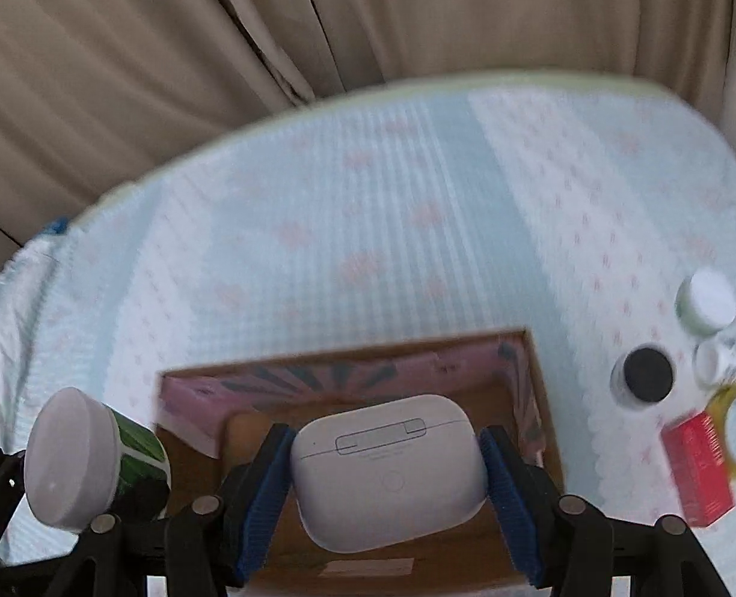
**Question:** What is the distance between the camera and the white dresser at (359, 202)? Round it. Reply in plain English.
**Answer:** This image doesn't seem to have a white dresser in it.

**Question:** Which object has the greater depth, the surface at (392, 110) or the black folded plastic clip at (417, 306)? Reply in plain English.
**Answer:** I don't see a black folded plastic clip.

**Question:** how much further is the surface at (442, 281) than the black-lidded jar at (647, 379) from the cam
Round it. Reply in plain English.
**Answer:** Along the optical axis, the surface at (442, 281) is offset behind the black-lidded jar at (647, 379) by 14 cm.

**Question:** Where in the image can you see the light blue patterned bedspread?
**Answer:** (385, 229)

